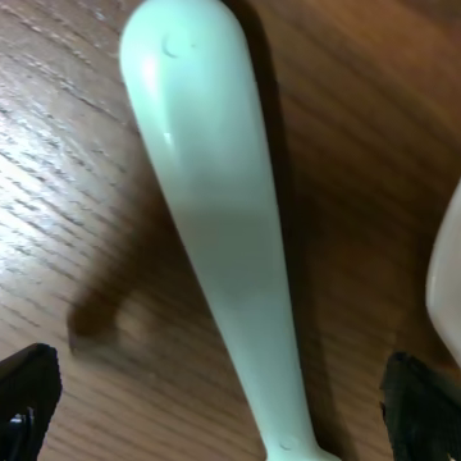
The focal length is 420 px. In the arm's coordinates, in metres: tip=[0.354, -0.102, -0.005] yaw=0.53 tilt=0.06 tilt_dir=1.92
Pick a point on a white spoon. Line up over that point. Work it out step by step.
White spoon: pixel (186, 56)
Spot straight below the gripper: (216, 358)
Error right in the image: about -0.006 m
Error up in the image: about 0.069 m
Image right, in the arm's axes = (cos(yaw), sin(yaw)) = (cos(0.53), sin(0.53)) = (0.863, 0.506)
Image up, in the arm's axes = (-sin(yaw), cos(yaw)) = (-0.506, 0.863)
Move = error right * image right + error up * image up = -0.006 * (0.863, 0.506) + 0.069 * (-0.506, 0.863) = (-0.040, 0.057) m
New position = tip + move = (0.354, -0.102) + (-0.040, 0.057) = (0.314, -0.045) m
Distance to move = sqrt((-0.040)^2 + 0.057^2) = 0.070 m
Lined up before the move (within 0.02 m)? 0.070 >= 0.02, so no
